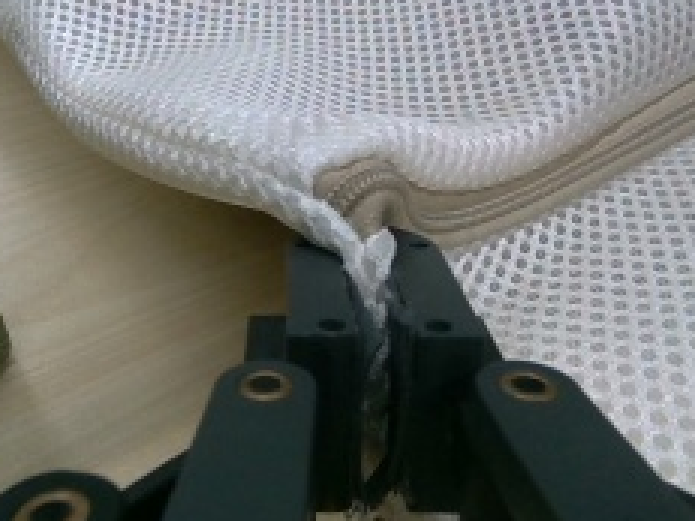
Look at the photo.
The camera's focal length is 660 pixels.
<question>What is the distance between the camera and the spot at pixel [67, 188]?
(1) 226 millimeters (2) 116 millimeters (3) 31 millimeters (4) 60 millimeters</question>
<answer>1</answer>
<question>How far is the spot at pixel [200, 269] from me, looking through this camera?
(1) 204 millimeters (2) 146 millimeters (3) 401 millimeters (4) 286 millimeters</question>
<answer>1</answer>
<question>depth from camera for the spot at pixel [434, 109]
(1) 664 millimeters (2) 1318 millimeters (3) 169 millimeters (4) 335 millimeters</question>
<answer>3</answer>
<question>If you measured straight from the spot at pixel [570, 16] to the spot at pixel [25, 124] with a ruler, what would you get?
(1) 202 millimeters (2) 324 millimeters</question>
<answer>1</answer>
